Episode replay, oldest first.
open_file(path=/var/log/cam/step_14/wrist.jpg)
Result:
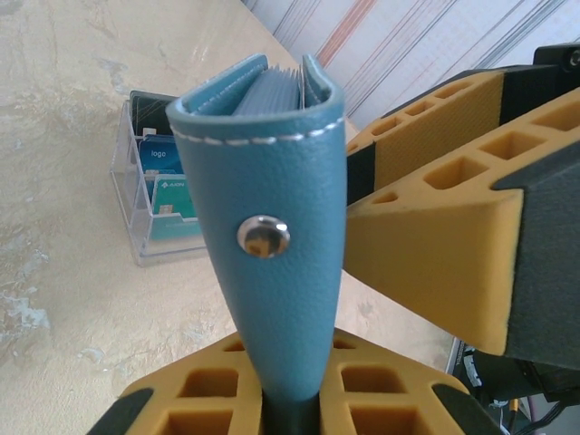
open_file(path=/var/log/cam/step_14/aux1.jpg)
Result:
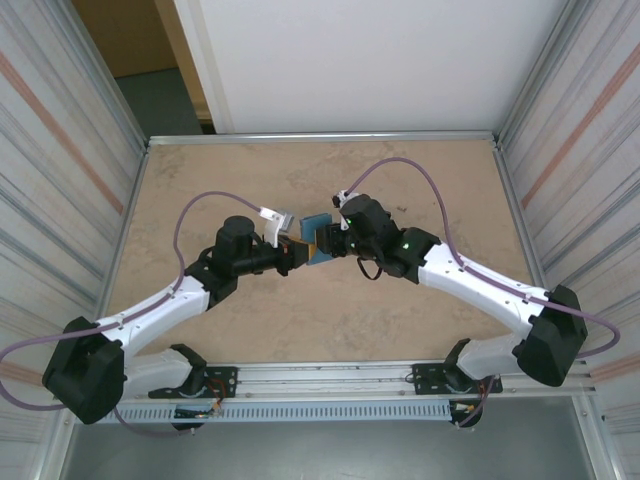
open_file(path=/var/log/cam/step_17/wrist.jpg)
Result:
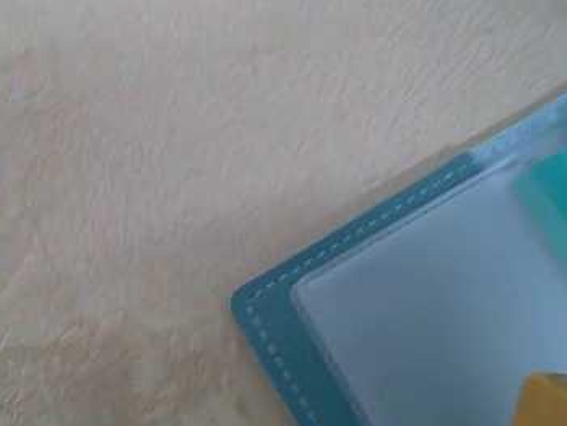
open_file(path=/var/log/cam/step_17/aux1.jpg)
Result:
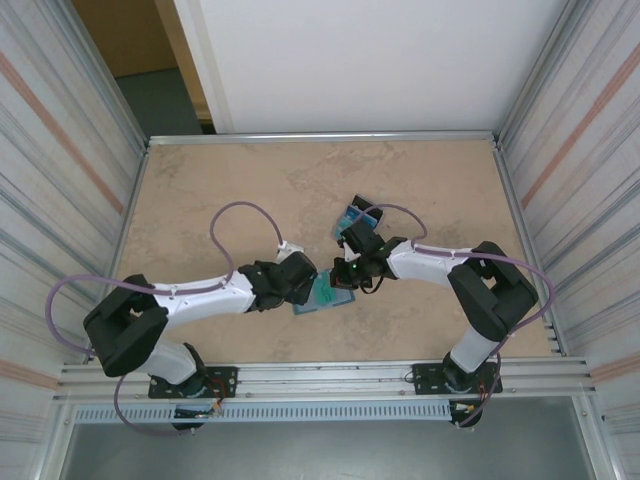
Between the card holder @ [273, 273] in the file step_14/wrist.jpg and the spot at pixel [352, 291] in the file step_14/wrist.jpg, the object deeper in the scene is the spot at pixel [352, 291] in the file step_14/wrist.jpg.
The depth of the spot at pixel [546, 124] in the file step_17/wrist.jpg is 14 cm.
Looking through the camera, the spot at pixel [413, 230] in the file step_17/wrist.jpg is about 14 cm away.
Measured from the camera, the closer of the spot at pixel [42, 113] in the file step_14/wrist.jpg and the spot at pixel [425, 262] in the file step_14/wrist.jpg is the spot at pixel [425, 262] in the file step_14/wrist.jpg.
